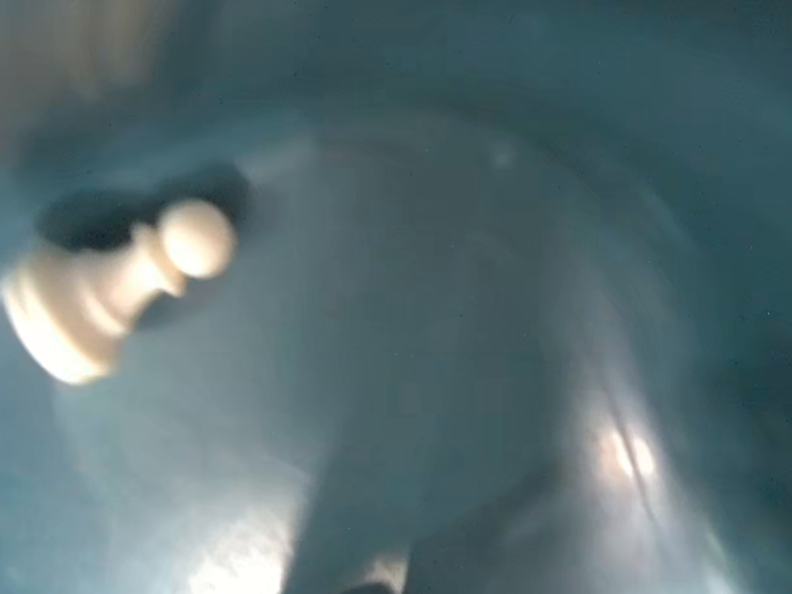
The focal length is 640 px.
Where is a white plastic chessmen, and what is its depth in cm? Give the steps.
Position in the image: (76, 297)
Endpoints: (27, 349), (194, 200)
Size in pixels = √((194 - 27)² + (349 - 200)²) = 224 px
Real size ≈ 2.7 cm
Depth = focal length × real size / size in pixels = 640 × 2.7 / 224 = 7.7 cm
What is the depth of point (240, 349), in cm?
8.9
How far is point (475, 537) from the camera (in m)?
0.092
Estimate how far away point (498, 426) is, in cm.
8.6
